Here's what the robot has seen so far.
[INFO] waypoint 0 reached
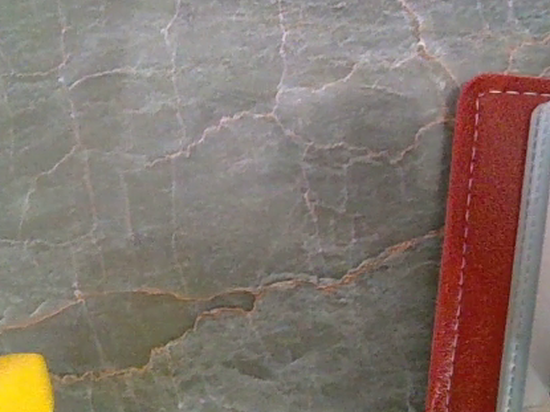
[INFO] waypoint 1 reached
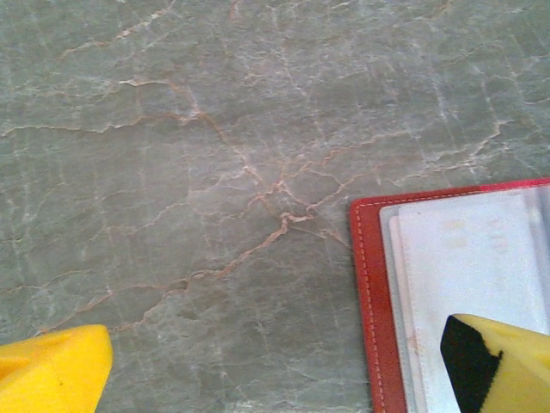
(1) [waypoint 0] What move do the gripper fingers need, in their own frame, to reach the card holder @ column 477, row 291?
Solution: Looks like 33 millimeters right, 9 millimeters up and 10 millimeters forward.
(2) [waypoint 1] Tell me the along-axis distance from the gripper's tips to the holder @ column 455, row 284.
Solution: Around 50 millimeters forward.
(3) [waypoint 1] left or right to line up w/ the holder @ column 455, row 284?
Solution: I'm going with right.
